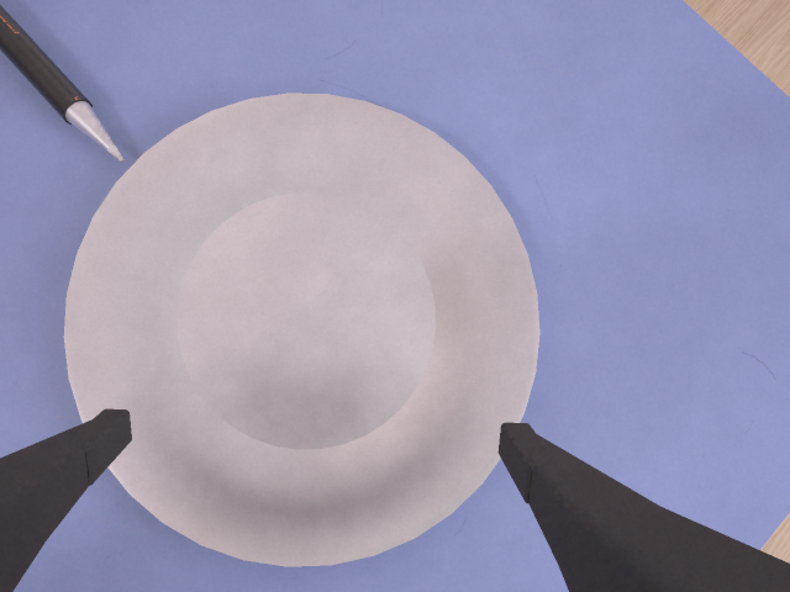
The plate located at (303,328) or the marker located at (38,69): which one is nearer the fingertips?
Answer:
plate
alignment move for the surface at (289,439) (m)?
Answer:
left by 0.020 and down by 0.057
Does the TCP fall short of the surface at (289,439) after 0.04m along its heading? Write 1 for yes and 0 for no.
Answer:
1
Which way, and how far, should the hand shift sideways to be centered on the surface at (709,342) (m)?
Answer:
right by 0.204
Where along the depth axis is the surface at (709,342), counting from the camera (m)? Number only.
Answer:
0.249
Lining up with the surface at (651,465) — what's the left/right and up/down move for the gripper (m)?
Answer:
right by 0.167 and down by 0.076
Would the surface at (651,465) remain out ahead of the end effector after it moves 0.06m forward? Write 1 for yes and 0 for no.
Answer:
1
